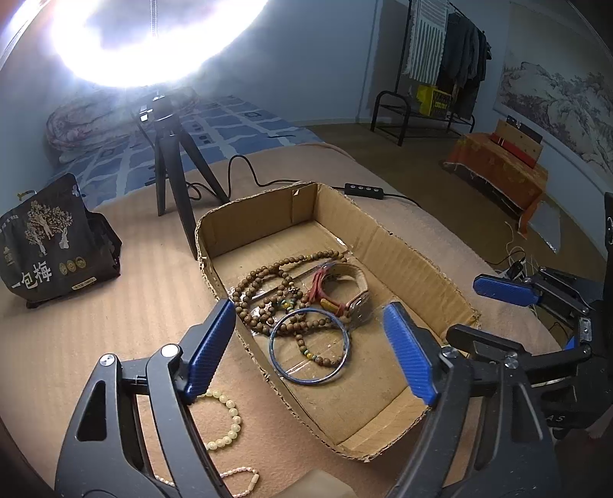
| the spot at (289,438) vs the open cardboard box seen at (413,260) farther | the open cardboard box seen at (413,260) |
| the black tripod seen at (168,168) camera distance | 231 millimeters |
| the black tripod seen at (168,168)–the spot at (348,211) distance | 221 millimeters |
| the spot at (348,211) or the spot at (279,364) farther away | the spot at (348,211) |
